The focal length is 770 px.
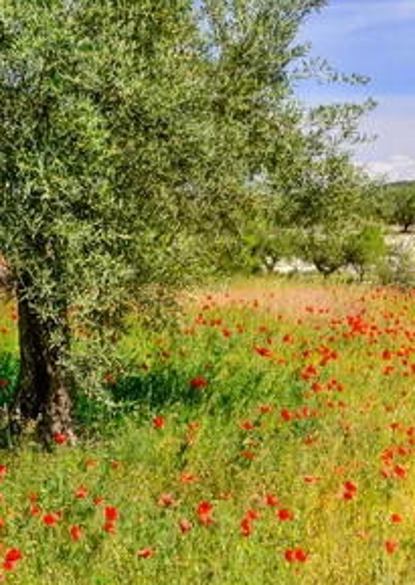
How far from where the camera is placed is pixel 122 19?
8.03m

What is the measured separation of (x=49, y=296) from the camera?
731cm

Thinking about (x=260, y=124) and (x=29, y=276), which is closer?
(x=29, y=276)

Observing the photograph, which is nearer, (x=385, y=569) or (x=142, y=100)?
(x=385, y=569)

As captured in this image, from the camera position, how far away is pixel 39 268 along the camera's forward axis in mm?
7275

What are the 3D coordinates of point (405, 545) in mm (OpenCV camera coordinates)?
(1664, 2089, 6681)

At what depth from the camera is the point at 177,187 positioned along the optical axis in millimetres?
8599

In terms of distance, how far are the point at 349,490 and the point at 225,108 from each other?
15.7 ft

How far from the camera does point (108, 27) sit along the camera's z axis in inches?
290

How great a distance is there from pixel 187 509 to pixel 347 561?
5.13ft

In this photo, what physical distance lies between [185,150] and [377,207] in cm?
436

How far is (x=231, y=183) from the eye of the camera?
28.5 feet

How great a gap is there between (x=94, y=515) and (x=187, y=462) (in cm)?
164

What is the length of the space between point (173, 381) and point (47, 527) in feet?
14.1

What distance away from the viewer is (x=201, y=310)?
1520cm

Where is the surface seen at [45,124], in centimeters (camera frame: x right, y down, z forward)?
(-150, -156, 715)

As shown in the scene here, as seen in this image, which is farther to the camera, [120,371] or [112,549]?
[120,371]

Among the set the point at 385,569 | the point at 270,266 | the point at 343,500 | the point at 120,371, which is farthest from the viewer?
the point at 270,266

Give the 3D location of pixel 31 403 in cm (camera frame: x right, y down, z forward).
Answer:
(-200, 124, 923)

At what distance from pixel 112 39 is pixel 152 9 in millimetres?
1116

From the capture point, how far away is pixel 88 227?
7018 mm

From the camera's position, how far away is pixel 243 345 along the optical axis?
42.4 feet

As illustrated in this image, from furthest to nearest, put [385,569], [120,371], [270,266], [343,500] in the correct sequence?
[270,266] → [120,371] → [343,500] → [385,569]
